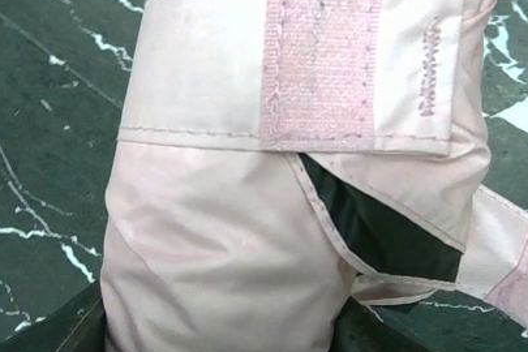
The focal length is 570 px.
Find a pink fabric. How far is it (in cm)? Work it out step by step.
Location: (323, 3)
Endpoints: (263, 58), (374, 64)
Apparent size = √((374 − 263)² + (64 − 58)²) = 111 px
Physical size ≈ 1.9 cm
Distance from the camera = focal length × physical size / apparent size = 570 × 1.9 / 111 = 9.8 cm
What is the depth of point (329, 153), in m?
0.096
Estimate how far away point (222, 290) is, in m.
0.100
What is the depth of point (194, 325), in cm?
10.1
